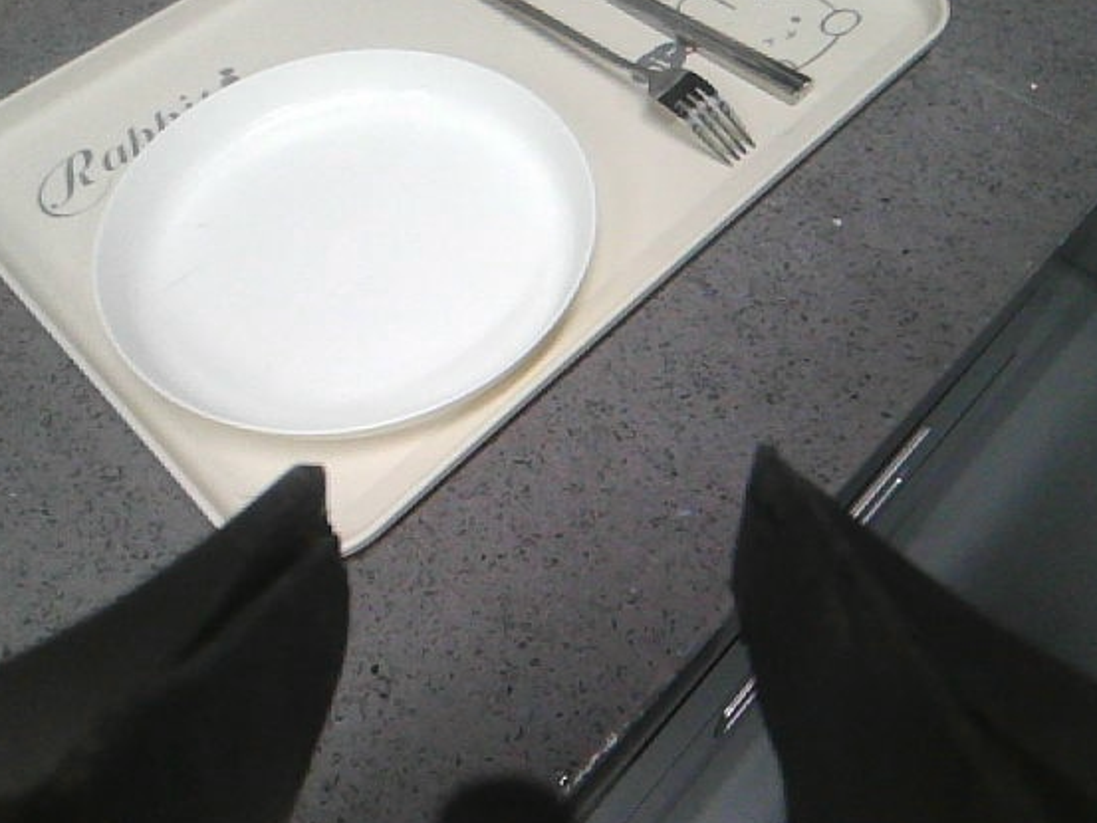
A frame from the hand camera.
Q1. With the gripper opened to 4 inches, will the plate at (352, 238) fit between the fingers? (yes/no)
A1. no

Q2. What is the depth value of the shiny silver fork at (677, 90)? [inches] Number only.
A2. 15.6

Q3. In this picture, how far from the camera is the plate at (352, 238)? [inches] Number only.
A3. 14.7

